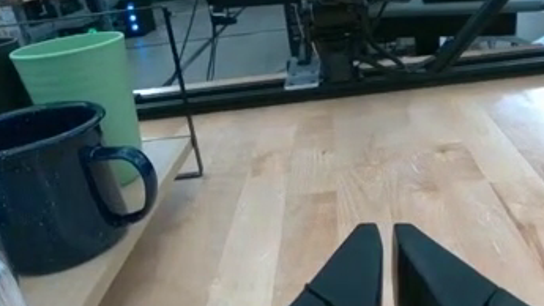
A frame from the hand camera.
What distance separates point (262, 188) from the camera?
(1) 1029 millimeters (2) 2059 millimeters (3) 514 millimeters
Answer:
3
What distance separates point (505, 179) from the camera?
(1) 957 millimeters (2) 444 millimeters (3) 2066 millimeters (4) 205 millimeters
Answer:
2
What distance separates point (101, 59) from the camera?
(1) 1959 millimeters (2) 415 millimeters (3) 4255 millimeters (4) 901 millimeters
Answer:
2
